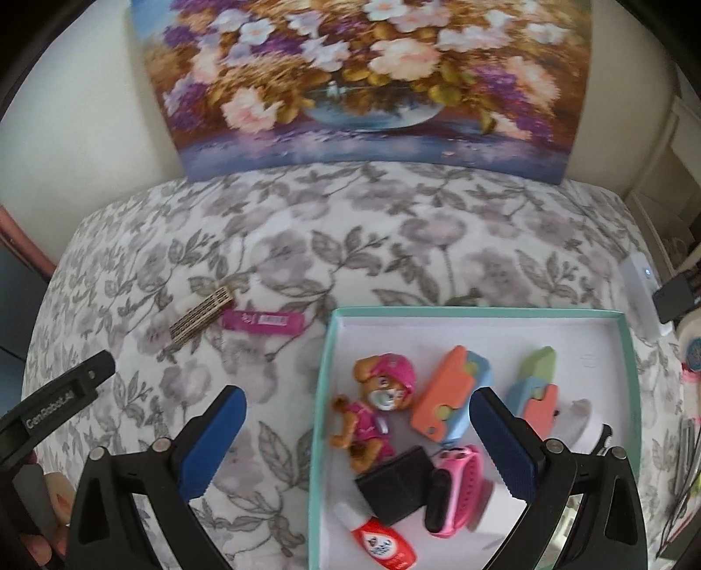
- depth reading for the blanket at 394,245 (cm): 26
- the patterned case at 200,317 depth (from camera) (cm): 23
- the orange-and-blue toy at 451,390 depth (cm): 17
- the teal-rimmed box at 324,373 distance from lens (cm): 18
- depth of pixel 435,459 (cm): 15
